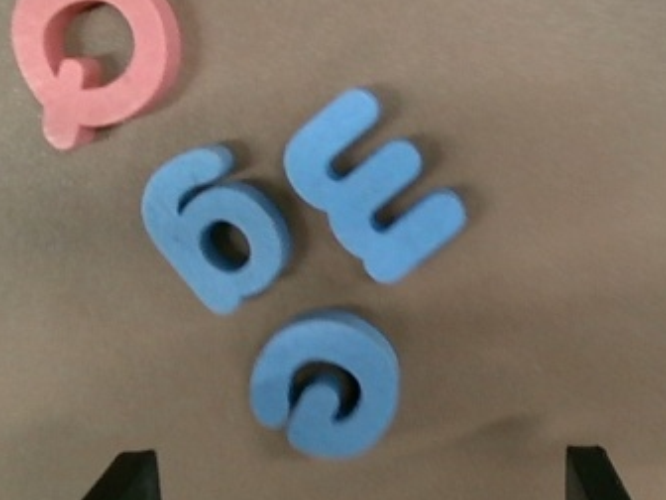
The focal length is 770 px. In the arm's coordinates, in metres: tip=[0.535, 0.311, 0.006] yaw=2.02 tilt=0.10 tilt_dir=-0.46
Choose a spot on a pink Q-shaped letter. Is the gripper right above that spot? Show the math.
Pink Q-shaped letter: pixel (72, 96)
Going straight down, the gripper lands at: (363, 463)
Error right in the image ≈ -0.058 m
Error up in the image ≈ 0.079 m
Image right, in the arm's axes = (cos(yaw), sin(yaw)) = (cos(2.02), sin(2.02)) = (-0.434, 0.901)
Image up, in the arm's axes = (-sin(yaw), cos(yaw)) = (-0.901, -0.434)
Move = error right × image right + error up × image up = -0.058 × (-0.434, 0.901) + 0.079 × (-0.901, -0.434) = (-0.046, -0.087) m
Target = tip + move = (0.535, 0.311) + (-0.046, -0.087) = (0.489, 0.224) m
Distance to move = √((-0.046)² + (-0.087)²) = 0.098 m
Lined up (within 0.02 m)? 0.098 ≥ 0.02, so no
